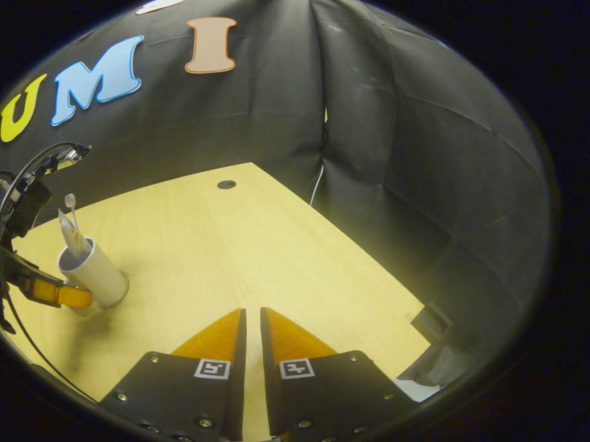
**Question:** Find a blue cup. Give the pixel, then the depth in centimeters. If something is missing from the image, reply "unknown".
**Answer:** unknown

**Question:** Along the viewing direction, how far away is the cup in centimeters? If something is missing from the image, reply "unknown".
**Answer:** It's roughly 14.4 centimeters from the lens.

